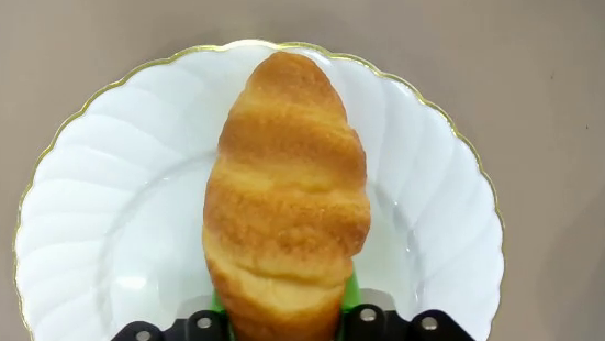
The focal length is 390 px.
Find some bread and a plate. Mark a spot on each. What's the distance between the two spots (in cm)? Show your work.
Bread: at (288, 205), depth ≈ 10.4 cm
Plate: at (107, 245), depth ≈ 15.4 cm
Gap in the image plane ≈ 7.6 cm
Depth gap = 15.4 - 10.4 = 5.0 cm
Distance = √(gap in the image plane² + depth gap²) = √(7.6² + 5.0²) = 9.1 cm
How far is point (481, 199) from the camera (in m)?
0.15
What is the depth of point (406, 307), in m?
0.16
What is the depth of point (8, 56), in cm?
14.7
